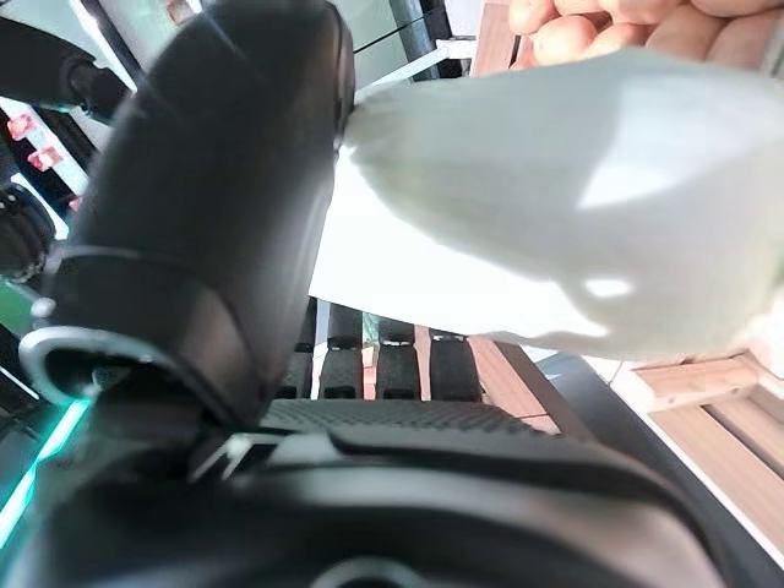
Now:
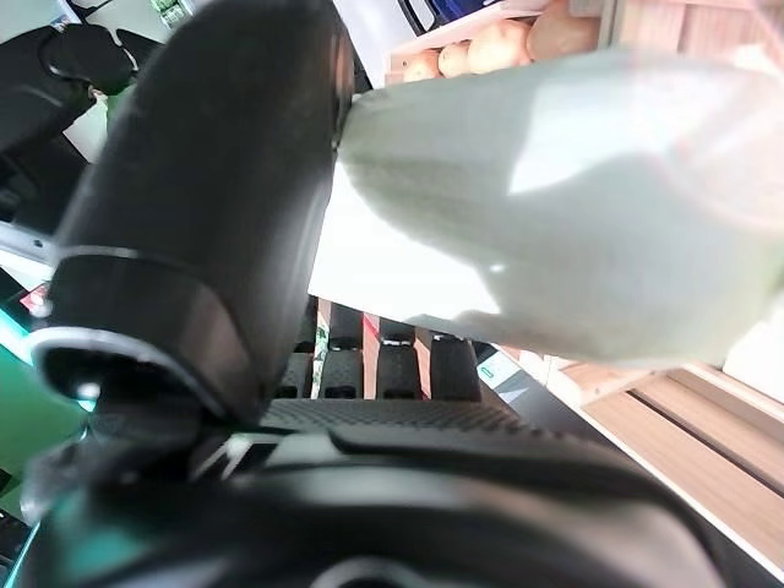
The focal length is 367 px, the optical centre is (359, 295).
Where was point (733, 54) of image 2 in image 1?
out of view
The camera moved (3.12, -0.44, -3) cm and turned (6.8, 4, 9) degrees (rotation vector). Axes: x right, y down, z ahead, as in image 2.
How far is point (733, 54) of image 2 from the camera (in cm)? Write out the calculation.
In image 1: out of view, so can't triangulate
Estimated depth ≈ 28.2 cm
